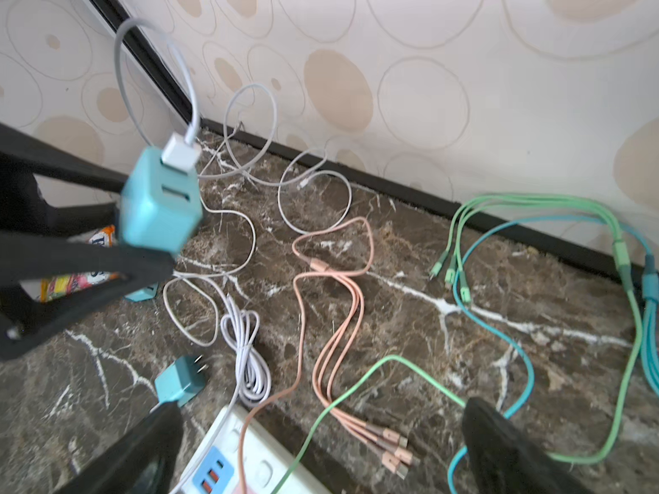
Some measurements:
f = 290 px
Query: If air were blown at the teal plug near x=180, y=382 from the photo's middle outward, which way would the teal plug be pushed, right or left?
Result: left
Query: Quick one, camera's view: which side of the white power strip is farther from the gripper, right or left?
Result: left
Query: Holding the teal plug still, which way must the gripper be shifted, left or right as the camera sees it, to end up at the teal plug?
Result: left
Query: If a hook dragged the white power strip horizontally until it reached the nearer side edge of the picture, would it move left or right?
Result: left
